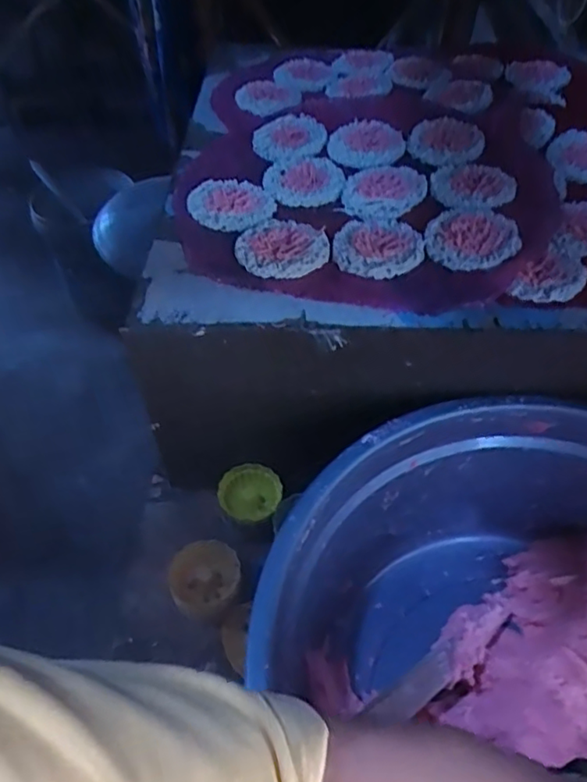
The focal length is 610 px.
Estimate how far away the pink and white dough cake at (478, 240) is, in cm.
53.0
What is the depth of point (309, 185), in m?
0.612
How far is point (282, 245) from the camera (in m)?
0.535
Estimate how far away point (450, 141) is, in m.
0.637
